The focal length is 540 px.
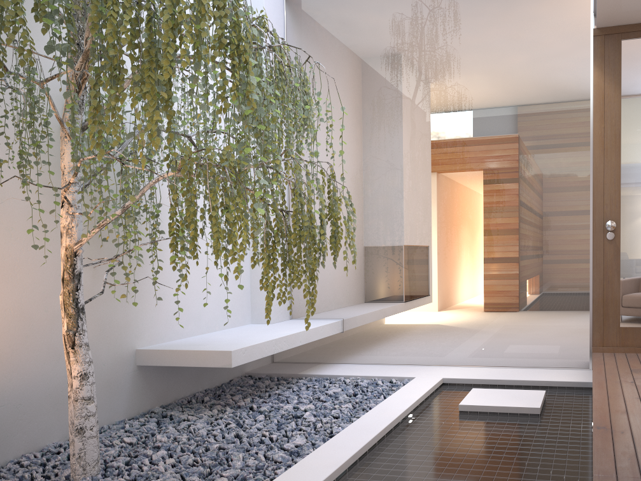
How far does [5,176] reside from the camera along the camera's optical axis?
314 cm

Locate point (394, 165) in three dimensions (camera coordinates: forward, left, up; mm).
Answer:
(4500, -598, 626)

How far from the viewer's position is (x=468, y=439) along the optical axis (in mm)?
2641

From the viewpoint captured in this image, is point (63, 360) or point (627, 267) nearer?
point (63, 360)

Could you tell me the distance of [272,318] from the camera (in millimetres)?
4690

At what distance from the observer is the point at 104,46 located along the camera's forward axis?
6.25ft

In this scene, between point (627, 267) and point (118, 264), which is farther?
point (627, 267)

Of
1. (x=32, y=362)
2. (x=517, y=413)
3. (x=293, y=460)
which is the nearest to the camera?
(x=293, y=460)

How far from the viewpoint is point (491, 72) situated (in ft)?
13.6

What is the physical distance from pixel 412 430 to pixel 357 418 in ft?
1.27

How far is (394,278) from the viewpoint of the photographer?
176 inches

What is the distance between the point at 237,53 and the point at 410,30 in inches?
107

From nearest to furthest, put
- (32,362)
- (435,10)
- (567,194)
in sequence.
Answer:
1. (32,362)
2. (567,194)
3. (435,10)

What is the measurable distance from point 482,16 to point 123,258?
3075mm

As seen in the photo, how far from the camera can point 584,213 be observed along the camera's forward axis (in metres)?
3.75

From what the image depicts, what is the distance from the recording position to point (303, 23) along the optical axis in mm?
4923

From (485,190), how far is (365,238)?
43.0 inches

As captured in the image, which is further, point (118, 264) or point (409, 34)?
point (409, 34)

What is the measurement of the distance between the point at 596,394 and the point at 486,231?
5.88ft

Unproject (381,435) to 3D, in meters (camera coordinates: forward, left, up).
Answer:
(2.81, -0.33, -1.03)

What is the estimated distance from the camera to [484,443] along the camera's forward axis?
256 centimetres

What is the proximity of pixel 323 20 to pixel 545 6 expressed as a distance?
1.87 meters

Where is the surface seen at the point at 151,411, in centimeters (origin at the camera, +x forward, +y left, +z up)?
(376, 102, -109)
